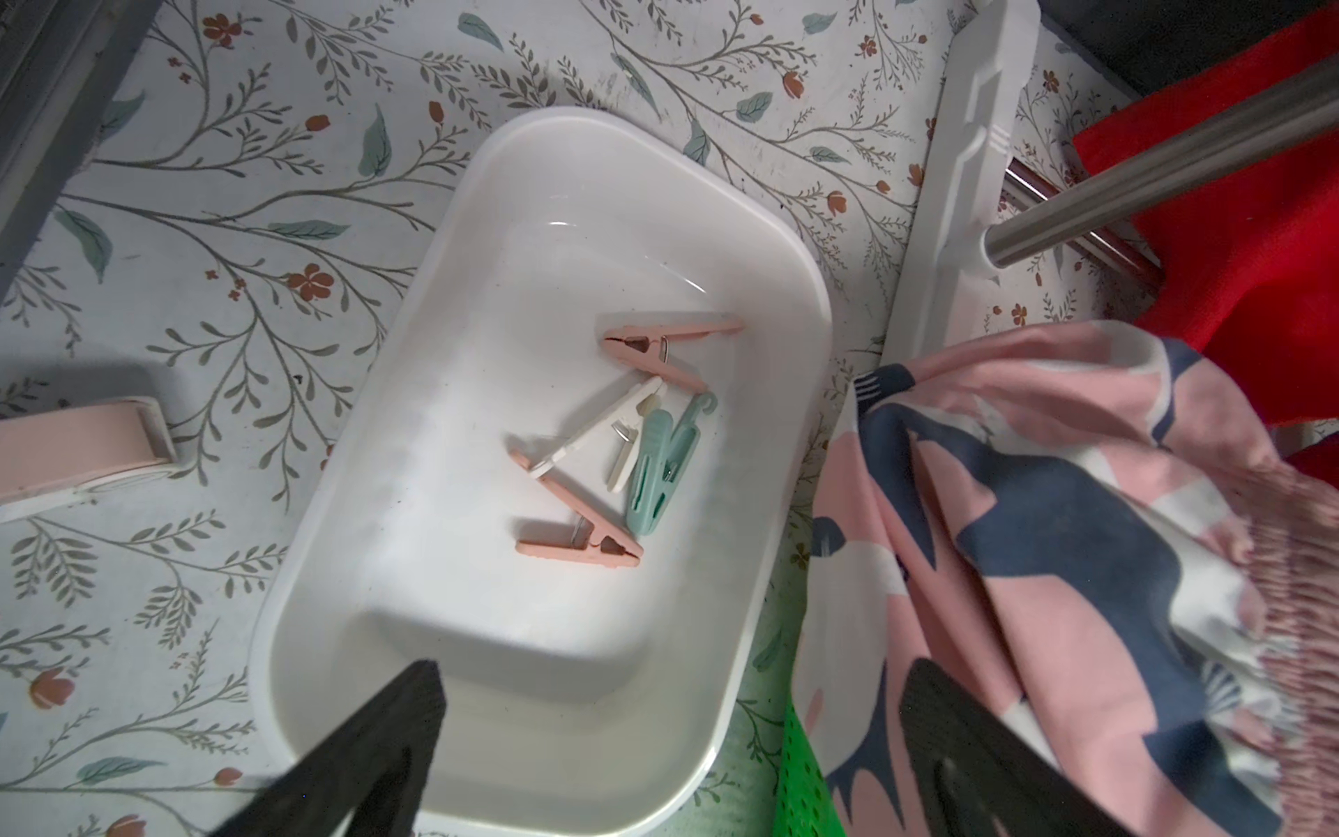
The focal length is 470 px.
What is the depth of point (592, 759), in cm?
19.7
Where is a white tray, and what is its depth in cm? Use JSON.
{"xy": [593, 234], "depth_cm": 23.7}
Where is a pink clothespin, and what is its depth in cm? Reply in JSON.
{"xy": [639, 344], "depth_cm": 24.1}
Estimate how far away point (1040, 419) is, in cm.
14.5
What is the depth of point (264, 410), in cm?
19.4
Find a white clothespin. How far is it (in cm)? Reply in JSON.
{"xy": [621, 420], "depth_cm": 23.5}
